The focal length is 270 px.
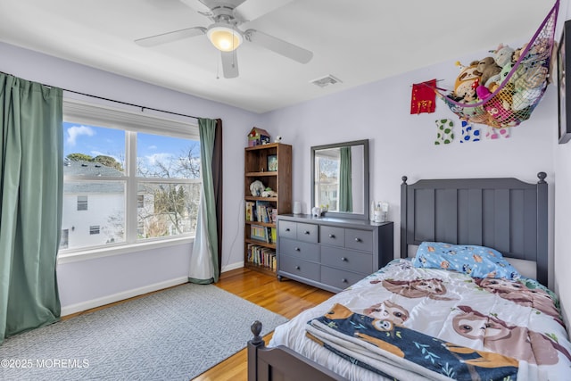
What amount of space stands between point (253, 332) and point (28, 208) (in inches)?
91.6

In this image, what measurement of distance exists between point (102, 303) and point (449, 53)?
416 cm

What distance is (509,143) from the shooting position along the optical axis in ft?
7.29

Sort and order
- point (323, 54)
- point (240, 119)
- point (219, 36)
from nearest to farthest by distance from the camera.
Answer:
point (219, 36) < point (323, 54) < point (240, 119)

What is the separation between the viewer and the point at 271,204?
4102 millimetres

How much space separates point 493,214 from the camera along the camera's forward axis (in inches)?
88.5

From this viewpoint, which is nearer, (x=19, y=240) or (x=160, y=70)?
(x=19, y=240)

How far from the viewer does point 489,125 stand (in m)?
2.16

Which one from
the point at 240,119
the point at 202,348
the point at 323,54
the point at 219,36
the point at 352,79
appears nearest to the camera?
the point at 219,36

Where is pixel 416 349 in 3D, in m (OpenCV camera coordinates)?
(0.50, 0.61, 1.03)

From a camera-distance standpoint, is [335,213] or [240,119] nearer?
[335,213]

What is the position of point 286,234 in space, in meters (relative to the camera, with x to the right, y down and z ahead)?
(0.02, 0.56, 3.42)

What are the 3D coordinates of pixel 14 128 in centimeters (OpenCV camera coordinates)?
(-223, -52, 220)

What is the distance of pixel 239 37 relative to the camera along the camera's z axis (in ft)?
5.52

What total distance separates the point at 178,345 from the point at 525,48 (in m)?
3.02

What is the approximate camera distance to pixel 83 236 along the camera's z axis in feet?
8.98

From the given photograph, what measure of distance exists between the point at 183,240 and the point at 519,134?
3.64 meters

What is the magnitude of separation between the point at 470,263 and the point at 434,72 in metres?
1.81

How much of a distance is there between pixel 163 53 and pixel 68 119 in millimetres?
1162

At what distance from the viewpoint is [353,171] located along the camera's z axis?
319 cm

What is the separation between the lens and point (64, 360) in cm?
189

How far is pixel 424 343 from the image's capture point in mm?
1062

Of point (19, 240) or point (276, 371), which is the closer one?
point (276, 371)
